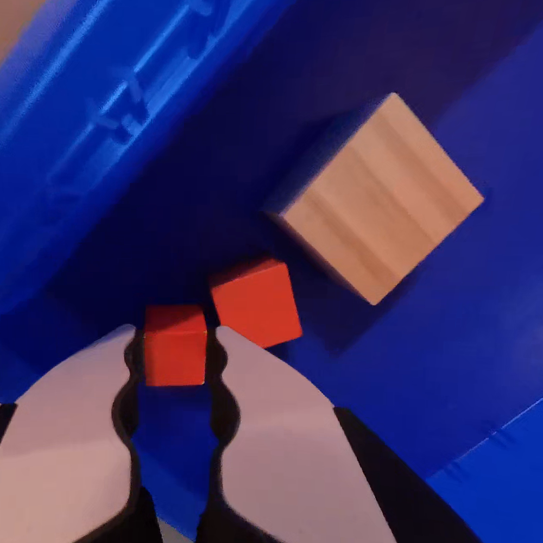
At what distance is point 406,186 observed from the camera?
13.2 centimetres

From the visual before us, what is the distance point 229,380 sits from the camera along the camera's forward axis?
9.9 centimetres

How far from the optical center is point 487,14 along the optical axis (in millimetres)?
171

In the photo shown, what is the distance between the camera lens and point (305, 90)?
16.0 centimetres

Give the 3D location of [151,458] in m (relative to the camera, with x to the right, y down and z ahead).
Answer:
(-0.038, 0.060, 0.127)

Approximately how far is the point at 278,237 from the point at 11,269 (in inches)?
3.77

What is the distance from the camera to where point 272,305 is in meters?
0.138

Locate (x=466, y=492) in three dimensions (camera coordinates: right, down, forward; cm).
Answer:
(8.1, 9.6, 19.4)

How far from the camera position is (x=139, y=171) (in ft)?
0.463

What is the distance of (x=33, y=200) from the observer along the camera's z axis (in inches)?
3.05

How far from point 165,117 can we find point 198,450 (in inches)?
4.80

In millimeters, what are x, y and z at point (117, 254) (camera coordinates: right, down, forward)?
(-56, -6, 153)

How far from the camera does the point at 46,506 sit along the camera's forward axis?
59mm

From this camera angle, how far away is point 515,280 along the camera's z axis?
19.4 cm
